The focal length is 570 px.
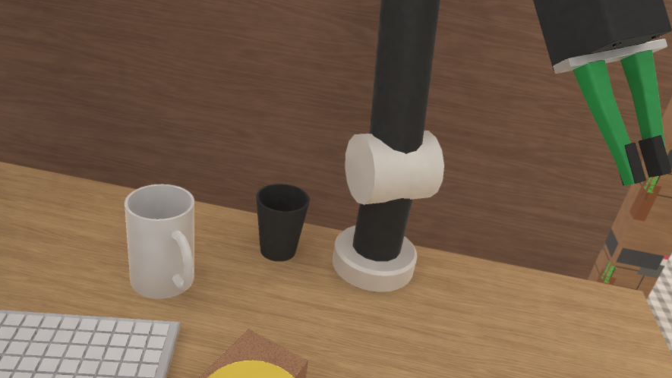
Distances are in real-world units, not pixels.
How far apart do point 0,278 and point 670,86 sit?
3.151 feet

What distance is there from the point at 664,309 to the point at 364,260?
1.595 metres

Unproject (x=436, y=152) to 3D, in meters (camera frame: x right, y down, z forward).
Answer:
(0.120, -0.044, 0.685)

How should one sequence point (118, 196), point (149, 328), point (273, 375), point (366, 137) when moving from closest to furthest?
point (273, 375)
point (149, 328)
point (366, 137)
point (118, 196)

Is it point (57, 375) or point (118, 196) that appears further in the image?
point (118, 196)

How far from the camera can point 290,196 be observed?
0.781m

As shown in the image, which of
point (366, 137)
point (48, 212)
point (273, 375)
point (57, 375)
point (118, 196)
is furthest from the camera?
point (118, 196)

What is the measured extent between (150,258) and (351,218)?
0.488 m

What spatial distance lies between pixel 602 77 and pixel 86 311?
57.8cm

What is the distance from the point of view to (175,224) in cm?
63.9

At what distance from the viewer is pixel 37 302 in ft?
2.147

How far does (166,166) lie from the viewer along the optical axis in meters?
1.086

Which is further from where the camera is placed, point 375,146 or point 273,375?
point 375,146

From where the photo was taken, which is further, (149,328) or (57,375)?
(149,328)

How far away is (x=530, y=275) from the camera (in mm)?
820

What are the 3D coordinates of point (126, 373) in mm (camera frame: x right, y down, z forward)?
(-207, 183, 566)

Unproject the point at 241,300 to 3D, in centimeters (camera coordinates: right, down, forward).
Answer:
(-11.5, 13.6, 70.0)

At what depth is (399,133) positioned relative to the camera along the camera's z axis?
0.659 metres

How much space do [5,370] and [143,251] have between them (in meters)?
0.173

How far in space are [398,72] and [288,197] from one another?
0.245 metres

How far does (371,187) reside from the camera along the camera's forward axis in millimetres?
663

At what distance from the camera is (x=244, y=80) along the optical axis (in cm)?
97.3

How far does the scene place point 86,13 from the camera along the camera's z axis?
95.9 centimetres
